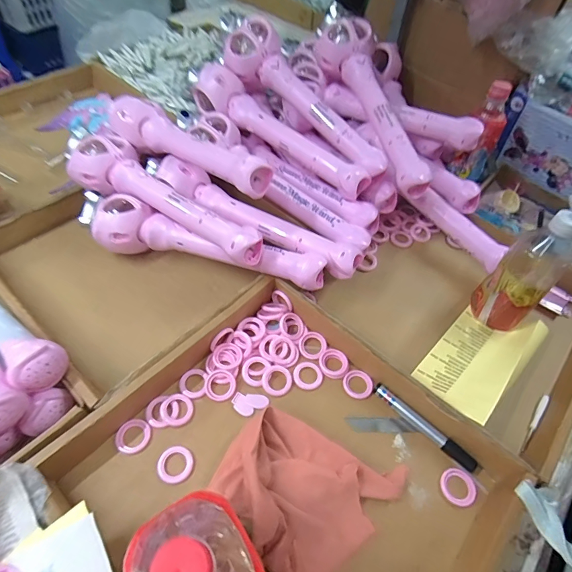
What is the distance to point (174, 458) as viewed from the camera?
1.369 feet

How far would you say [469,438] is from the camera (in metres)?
0.419

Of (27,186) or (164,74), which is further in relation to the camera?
(164,74)

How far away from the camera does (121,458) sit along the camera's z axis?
1.366ft

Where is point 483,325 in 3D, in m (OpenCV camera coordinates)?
(0.285, 0.058, 0.548)

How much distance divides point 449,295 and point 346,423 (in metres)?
0.277

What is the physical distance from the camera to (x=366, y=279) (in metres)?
0.601

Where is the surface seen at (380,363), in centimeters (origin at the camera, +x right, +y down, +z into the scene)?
(11.5, 9.4, 46.3)

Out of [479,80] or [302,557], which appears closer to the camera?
[302,557]

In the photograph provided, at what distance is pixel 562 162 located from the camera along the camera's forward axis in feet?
2.158

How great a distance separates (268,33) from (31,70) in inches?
65.05

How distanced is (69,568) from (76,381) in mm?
169

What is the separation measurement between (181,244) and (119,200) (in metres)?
0.113

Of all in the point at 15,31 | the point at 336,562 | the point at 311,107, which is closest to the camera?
the point at 336,562

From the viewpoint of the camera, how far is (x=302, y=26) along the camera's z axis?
3.724 feet

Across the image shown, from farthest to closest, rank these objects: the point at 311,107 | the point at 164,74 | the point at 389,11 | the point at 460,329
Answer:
the point at 164,74 → the point at 389,11 → the point at 311,107 → the point at 460,329

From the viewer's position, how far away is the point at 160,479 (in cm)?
40.6

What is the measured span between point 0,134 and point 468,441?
3.022 ft

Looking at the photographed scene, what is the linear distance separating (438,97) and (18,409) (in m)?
0.829

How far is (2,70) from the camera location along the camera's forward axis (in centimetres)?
75.6

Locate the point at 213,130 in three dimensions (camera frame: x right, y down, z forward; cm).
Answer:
(-11.2, -23.9, 58.5)

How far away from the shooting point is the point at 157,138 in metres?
0.569

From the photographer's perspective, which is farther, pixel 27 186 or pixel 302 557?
pixel 27 186
